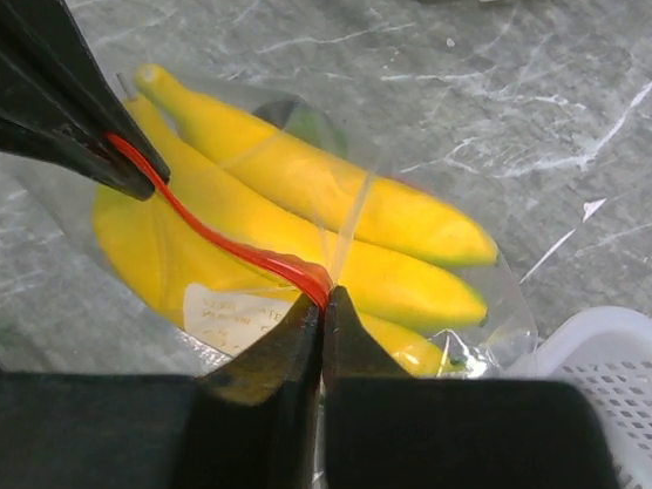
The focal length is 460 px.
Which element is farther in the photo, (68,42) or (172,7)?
(172,7)

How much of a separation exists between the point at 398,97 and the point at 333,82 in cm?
5.4

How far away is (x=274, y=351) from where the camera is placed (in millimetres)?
90

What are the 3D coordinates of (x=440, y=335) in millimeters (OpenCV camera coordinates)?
(46, 37, 185)

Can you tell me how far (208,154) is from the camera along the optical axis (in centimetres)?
19.8

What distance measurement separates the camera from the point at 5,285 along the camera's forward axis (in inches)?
14.10

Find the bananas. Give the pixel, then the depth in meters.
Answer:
(345, 195), 0.192 meters

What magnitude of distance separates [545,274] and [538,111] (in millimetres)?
133

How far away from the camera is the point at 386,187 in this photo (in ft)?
0.644

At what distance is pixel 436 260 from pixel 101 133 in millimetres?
130

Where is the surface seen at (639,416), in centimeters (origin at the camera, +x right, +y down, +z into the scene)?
(20.7, 11.4, 29.6)

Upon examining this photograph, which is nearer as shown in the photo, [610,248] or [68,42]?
[68,42]

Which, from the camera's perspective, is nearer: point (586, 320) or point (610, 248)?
point (586, 320)

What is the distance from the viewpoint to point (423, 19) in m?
0.379

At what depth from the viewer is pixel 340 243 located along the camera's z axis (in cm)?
18.6

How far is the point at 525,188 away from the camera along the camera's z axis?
1.181 ft

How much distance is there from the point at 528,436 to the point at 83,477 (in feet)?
0.096

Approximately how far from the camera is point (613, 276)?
0.350m
